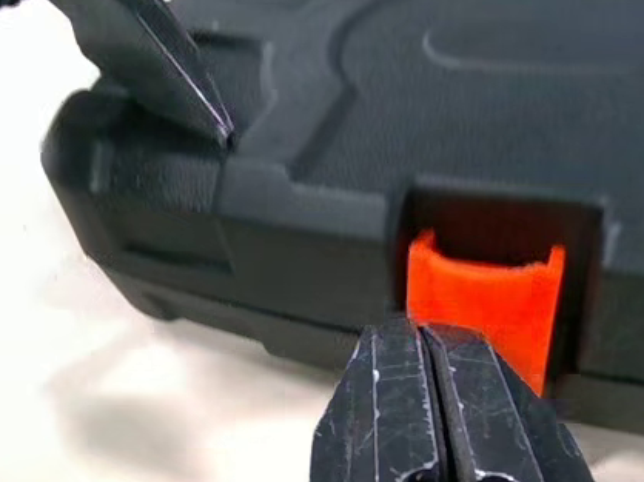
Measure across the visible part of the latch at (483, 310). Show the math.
Physical size ≈ 2.8 cm
Endpoints: (407, 300), (555, 321)
Size in pixels = √((555 - 407)² + (321 - 300)²) = 149 px
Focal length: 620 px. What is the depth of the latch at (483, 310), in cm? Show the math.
Depth = focal length · physical size / size in pixels = 620 · 2.8 / 149 = 11.7 cm
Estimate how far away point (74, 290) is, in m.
0.191
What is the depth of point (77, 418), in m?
0.161
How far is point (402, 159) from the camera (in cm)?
12.0
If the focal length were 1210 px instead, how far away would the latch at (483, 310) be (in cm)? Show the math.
Depth = focal length · physical size / size in pixels = 1210 · 2.8 / 149 = 22.7 cm
